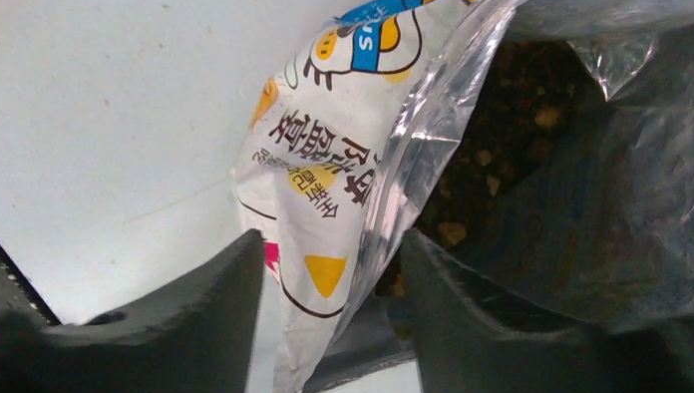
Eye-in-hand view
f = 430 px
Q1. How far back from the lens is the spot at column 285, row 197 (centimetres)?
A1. About 21.0 centimetres

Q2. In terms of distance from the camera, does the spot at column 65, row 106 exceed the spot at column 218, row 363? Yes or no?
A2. Yes

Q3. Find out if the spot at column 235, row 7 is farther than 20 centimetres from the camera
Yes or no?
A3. Yes

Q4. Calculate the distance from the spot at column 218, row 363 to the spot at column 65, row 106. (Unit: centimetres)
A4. About 35.1 centimetres

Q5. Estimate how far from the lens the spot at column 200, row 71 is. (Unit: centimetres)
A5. About 35.9 centimetres

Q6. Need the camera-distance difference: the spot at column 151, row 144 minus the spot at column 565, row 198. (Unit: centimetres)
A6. About 10.3 centimetres

